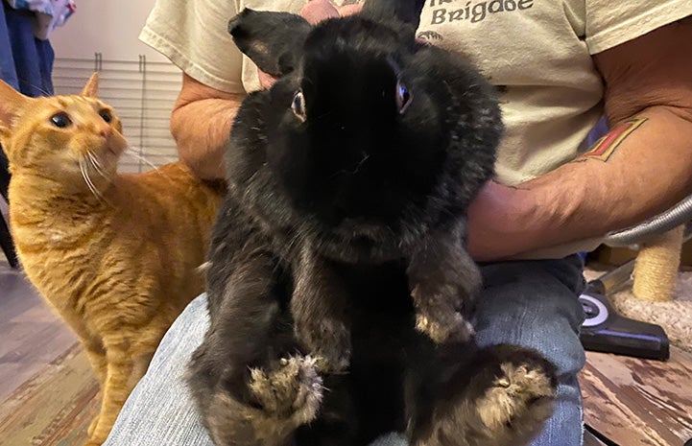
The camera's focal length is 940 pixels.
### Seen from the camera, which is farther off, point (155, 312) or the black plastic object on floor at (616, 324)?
black plastic object on floor at (616, 324)

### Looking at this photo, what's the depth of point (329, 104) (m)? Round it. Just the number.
0.54

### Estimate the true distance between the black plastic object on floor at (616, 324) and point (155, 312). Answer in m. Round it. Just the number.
0.74

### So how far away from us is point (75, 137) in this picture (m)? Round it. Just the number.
1.06

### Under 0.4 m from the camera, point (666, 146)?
no

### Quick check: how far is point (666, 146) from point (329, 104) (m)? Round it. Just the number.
0.37

